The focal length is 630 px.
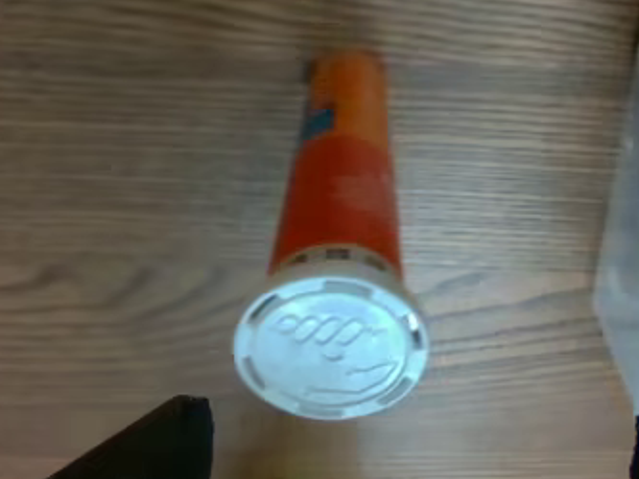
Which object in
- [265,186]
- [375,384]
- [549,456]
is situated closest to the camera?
[375,384]

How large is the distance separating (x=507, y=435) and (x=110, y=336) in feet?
0.66

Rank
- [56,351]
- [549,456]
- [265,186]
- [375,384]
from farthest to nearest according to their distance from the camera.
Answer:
[549,456] → [56,351] → [265,186] → [375,384]

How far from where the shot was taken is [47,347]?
303 mm

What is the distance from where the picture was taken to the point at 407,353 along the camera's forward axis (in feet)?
0.36

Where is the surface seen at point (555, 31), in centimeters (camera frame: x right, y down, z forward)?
(8.2, -7.3, 20.5)

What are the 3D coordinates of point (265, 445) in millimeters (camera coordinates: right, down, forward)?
(-26, 106, 333)

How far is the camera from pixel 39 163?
250 millimetres

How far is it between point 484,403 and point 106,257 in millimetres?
189

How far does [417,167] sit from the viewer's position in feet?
0.78

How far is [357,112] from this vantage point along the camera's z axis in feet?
0.56

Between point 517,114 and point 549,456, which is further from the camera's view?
point 549,456

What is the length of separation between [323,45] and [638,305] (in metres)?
0.17

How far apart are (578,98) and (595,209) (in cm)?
5.1

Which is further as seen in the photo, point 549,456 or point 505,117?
point 549,456

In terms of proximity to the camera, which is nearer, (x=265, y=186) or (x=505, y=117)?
(x=505, y=117)

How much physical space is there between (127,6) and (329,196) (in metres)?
0.13

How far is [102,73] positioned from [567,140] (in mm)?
170

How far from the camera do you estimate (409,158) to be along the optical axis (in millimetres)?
237

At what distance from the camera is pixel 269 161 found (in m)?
0.24

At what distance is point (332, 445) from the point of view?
331 mm

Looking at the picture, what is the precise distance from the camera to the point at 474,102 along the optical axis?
0.729ft

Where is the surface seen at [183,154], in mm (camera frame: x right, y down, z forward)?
(-50, -32, 243)
